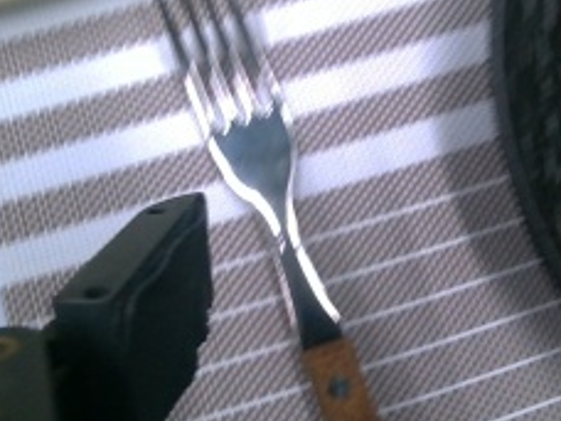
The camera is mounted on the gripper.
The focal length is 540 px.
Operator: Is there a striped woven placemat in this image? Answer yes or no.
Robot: yes
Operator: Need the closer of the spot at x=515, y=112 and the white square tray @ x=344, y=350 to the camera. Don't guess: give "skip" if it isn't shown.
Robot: skip
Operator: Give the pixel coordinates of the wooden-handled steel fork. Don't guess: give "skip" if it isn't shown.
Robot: x=266, y=176
